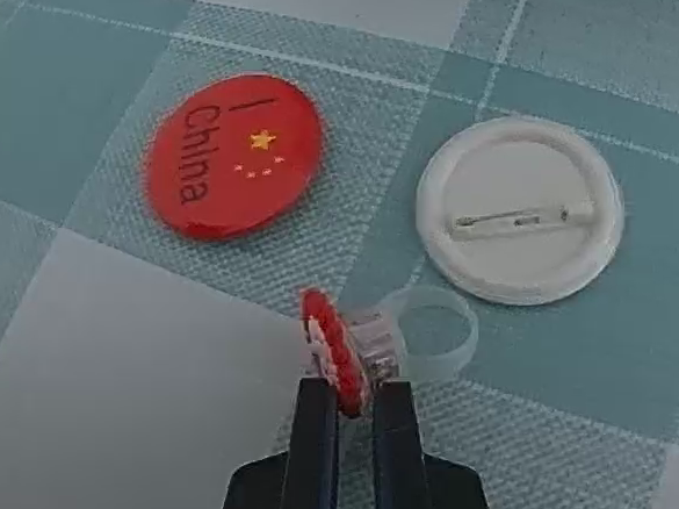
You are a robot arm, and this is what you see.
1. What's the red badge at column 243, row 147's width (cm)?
approx. 4.2 cm
